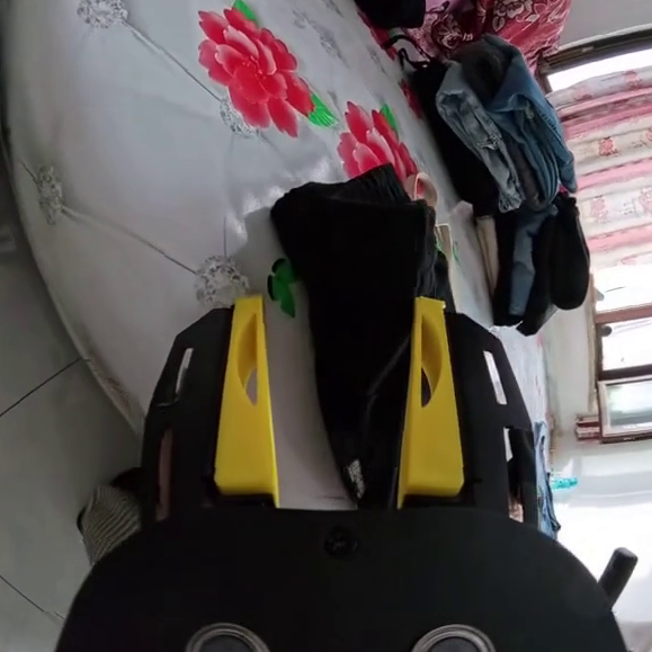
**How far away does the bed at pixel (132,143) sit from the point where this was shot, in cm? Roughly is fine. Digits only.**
12

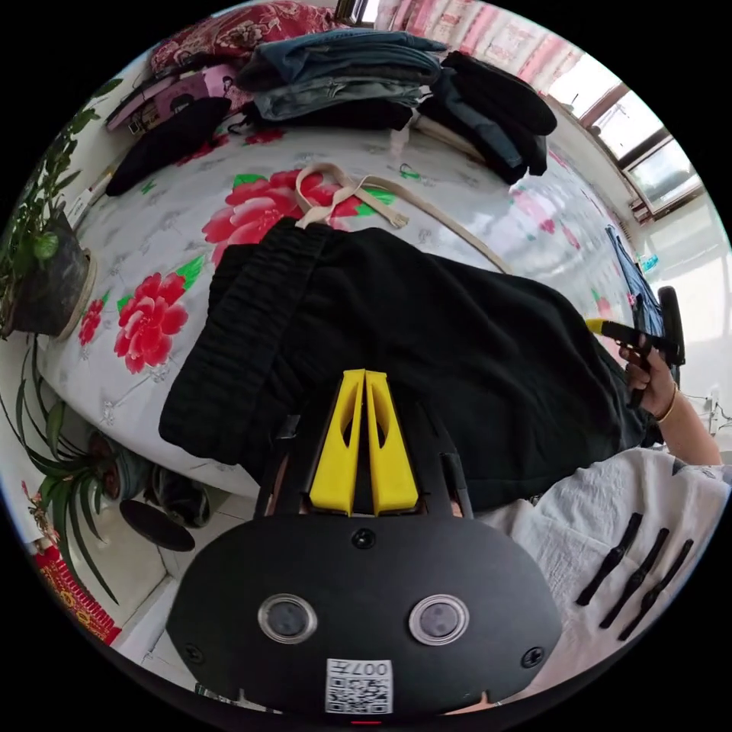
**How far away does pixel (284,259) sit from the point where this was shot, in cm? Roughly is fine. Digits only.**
14

